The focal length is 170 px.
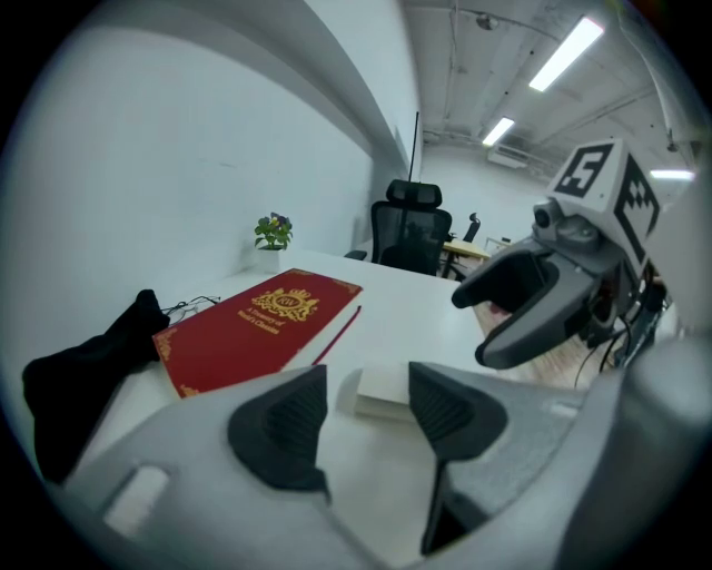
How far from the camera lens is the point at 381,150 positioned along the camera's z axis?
1.145 metres

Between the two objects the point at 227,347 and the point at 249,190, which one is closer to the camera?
the point at 227,347

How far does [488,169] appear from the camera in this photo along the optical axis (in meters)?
3.099

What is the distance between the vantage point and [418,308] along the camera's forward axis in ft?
1.100

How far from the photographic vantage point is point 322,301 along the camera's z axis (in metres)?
0.240

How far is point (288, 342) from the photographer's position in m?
0.161

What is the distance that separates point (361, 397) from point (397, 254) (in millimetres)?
969

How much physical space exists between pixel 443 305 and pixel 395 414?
27.8 centimetres

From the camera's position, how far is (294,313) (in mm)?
209

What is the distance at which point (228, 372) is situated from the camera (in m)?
0.113

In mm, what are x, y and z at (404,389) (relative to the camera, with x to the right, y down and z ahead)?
(40, 100, 142)

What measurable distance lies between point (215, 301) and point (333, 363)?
0.265m

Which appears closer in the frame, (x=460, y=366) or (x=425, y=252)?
(x=460, y=366)

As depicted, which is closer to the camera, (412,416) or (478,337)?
(412,416)

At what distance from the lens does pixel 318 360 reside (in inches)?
7.75

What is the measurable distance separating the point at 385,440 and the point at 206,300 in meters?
0.377

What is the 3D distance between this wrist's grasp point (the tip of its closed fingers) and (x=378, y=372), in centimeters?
6.1

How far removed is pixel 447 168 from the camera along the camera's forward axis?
133.70 inches

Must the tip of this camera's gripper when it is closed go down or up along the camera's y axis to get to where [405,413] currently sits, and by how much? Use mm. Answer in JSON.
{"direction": "down", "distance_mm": 68}

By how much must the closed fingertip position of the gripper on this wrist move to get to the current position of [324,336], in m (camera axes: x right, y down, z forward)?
(-0.055, 0.013, 0.093)

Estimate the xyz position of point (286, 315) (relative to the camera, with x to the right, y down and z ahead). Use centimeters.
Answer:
(-9.6, 4.0, 20.3)

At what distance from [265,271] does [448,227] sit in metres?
0.996

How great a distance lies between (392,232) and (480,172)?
168.33 inches

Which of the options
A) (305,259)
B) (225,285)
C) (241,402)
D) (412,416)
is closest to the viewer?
(241,402)

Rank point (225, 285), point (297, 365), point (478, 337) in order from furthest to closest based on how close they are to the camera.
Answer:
point (225, 285) → point (478, 337) → point (297, 365)

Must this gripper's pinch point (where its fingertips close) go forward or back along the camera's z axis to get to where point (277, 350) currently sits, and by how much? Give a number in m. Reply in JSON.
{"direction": "forward", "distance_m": 0.039}

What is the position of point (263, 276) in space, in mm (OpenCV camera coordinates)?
(-253, -20, 394)
